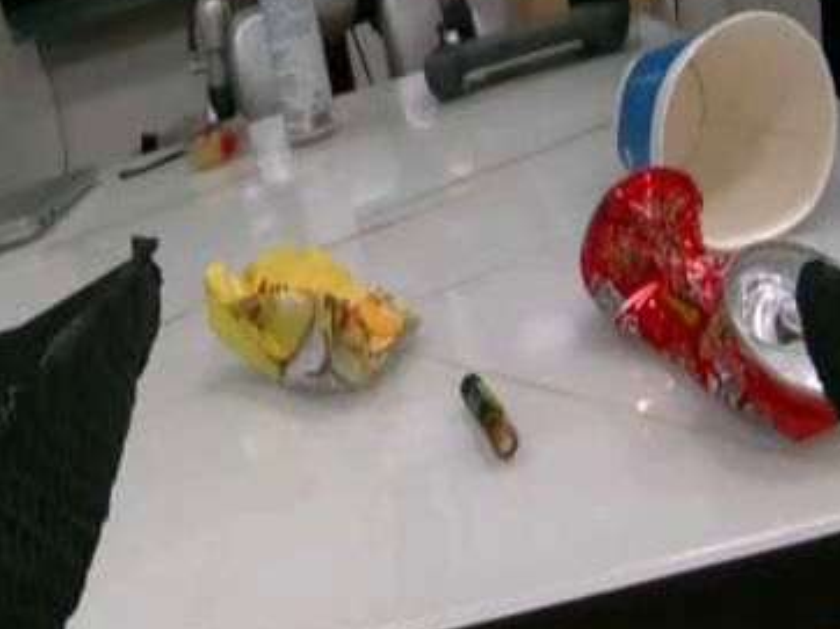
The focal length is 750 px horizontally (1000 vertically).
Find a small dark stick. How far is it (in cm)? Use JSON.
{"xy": [488, 414], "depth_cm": 27.7}
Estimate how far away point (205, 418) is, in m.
0.356
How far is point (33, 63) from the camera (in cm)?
248.7
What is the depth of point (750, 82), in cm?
34.3
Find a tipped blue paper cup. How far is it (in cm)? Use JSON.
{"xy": [746, 114], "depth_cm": 34.5}
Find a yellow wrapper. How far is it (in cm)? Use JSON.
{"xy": [300, 323], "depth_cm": 33.8}
